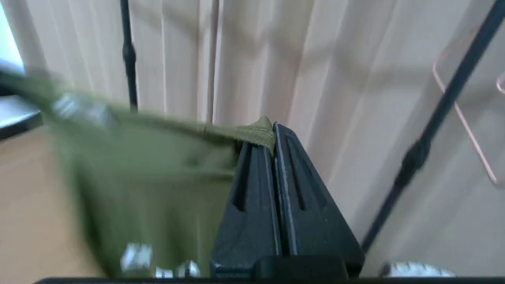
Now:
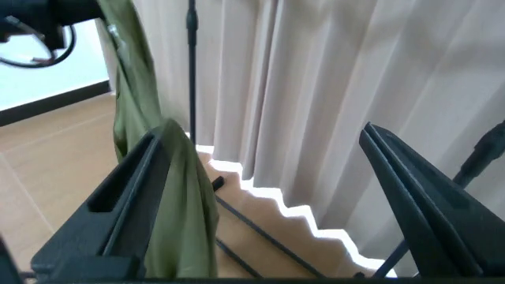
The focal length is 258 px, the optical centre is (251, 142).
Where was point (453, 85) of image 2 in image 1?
[380, 104]
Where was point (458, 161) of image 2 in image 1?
[393, 170]
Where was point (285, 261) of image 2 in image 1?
out of view
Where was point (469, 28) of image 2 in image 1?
[385, 54]
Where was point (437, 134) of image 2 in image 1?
[373, 148]
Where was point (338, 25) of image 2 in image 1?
[276, 53]
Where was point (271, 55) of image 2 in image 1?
[214, 83]
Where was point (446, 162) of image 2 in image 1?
[383, 175]
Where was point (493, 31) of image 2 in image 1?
[403, 57]
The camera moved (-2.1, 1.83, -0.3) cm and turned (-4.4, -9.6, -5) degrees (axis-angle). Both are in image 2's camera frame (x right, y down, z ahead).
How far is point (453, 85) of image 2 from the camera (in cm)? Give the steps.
Same point in image 1: (380, 104)
Lens distortion: small
Corrected for the turn = (380, 104) rotated by (4.4, 9.6, 5) degrees = (446, 93)
Parallax in y = 93 − 85 = 8 px, too small to triangulate
Estimated depth ≈ 56.7 cm
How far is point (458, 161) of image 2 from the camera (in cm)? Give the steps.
Same point in image 1: (393, 170)
Lens distortion: small
Corrected for the turn = (393, 170) rotated by (4.4, 9.6, 5) degrees = (452, 168)
Parallax in y = 168 − 161 = 7 px, too small to triangulate
Estimated depth ≈ 63.8 cm
